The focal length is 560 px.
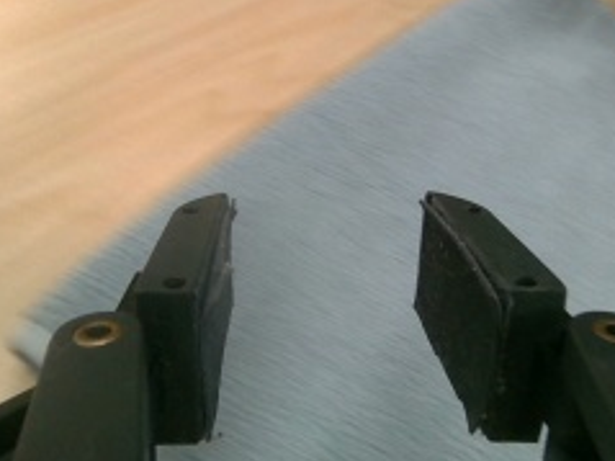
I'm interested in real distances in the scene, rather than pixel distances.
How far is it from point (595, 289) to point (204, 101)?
0.561ft

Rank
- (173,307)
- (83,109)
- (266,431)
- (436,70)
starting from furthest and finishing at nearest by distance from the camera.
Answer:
(436,70) > (83,109) > (266,431) > (173,307)

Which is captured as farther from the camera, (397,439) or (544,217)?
(544,217)

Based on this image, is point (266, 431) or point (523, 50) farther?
point (523, 50)

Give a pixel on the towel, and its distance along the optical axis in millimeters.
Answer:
(523, 215), 239 millimeters

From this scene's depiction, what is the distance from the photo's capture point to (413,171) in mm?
233

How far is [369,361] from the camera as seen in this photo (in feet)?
0.59

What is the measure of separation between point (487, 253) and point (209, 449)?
0.336 feet

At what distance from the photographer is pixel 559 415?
7.4cm

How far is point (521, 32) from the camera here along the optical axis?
324 millimetres

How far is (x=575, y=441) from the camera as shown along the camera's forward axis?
7.1 centimetres

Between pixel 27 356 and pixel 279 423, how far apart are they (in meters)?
0.07

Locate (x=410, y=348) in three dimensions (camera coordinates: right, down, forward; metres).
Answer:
(0.033, 0.038, 0.186)

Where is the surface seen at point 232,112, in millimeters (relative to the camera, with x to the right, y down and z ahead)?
(-30, -48, 221)

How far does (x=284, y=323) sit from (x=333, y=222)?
0.05 meters

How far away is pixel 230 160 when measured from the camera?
20.7cm

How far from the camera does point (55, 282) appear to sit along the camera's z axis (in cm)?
16.1

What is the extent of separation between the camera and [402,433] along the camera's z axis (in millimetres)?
170
